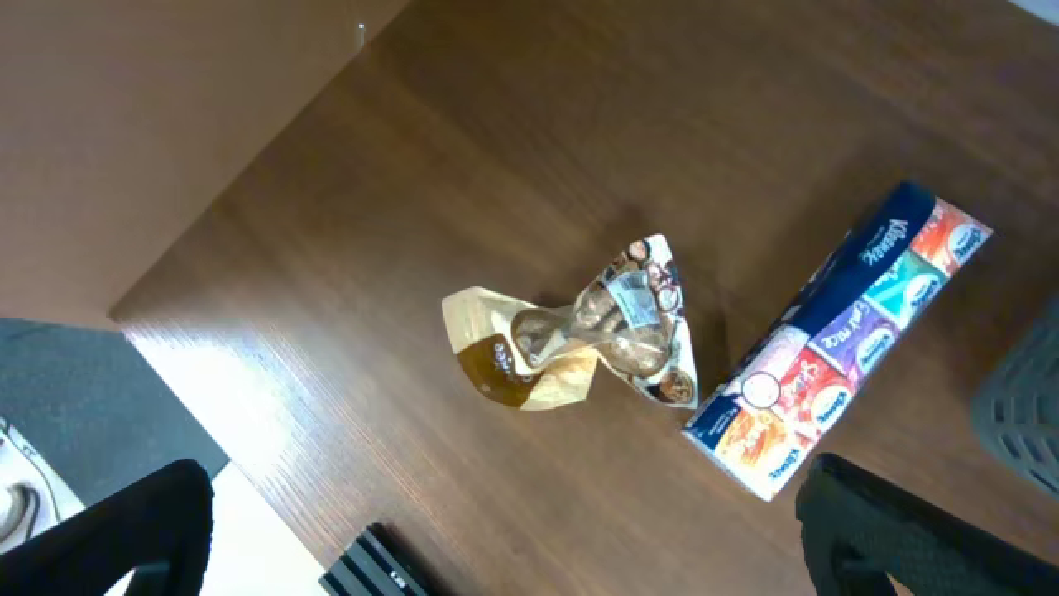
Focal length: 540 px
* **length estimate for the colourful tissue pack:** 26.4 cm
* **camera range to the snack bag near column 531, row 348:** 43.7 cm
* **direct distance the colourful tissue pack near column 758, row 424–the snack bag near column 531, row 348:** 18.0 cm
